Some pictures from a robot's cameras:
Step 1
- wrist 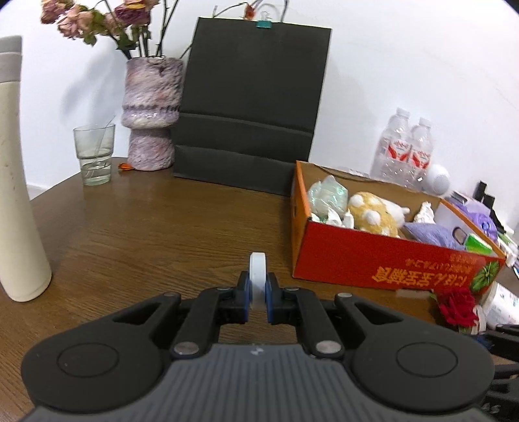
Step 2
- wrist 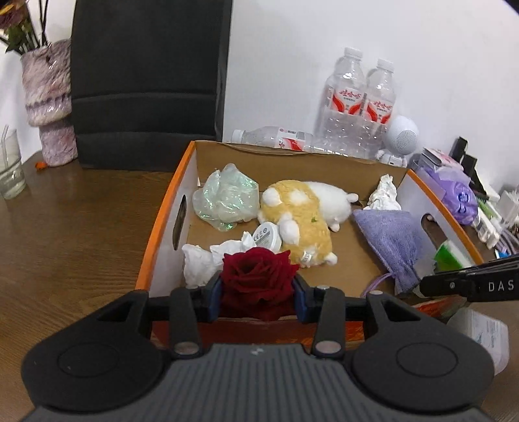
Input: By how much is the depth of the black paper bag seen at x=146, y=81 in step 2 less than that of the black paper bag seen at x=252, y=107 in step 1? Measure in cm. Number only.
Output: 12.3
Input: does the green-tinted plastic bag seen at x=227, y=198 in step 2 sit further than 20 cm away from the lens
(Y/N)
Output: Y
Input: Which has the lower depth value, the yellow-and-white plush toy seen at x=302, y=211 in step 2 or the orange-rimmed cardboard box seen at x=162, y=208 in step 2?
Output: orange-rimmed cardboard box
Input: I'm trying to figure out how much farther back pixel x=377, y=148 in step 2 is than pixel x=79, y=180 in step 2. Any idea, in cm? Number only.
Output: 11.2
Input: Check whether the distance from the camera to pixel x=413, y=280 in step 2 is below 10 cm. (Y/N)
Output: N
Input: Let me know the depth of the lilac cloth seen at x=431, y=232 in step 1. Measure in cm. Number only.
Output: 31.9
